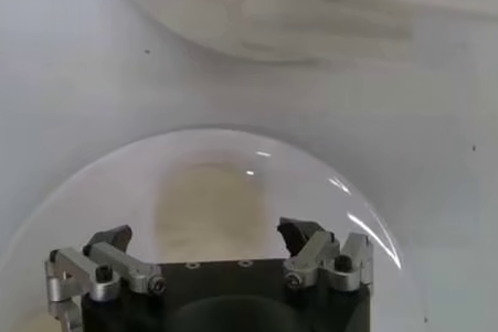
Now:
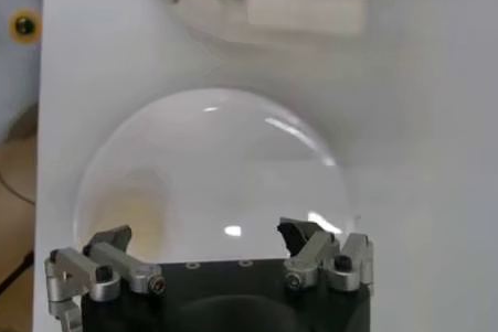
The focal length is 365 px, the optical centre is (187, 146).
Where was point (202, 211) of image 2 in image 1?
hidden
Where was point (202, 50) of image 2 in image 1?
[188, 69]
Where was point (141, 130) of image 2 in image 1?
[90, 196]
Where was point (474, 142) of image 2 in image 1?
out of view
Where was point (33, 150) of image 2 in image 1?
out of view
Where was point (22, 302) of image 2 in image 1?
out of view
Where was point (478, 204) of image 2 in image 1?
out of view
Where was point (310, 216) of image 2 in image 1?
hidden
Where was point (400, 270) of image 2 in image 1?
out of view
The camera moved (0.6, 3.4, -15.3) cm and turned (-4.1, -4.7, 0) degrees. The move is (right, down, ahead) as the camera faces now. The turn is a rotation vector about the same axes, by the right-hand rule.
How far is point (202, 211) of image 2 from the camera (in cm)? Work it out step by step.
Same point in image 1: hidden, so can't triangulate
Depth by eye ≈ 42.2 cm
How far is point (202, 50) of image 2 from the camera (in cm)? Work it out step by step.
Same point in image 1: (188, 69)
Lens distortion: small
Without the rotation = (188, 69) rotated by (4.1, 4.7, 0) degrees = (218, 41)
Shift in x = 218 − 202 = 16 px
Pixels from centre = 218 − 187 = 31 px
Depth = (focal length × move right − pixels from centre × move ahead) / shift = (365 × 0.6 − 31 × (-15.3)) / 16 = (219 − (-474.3)) / 16 = 693.3 / 16 = 43.3 cm
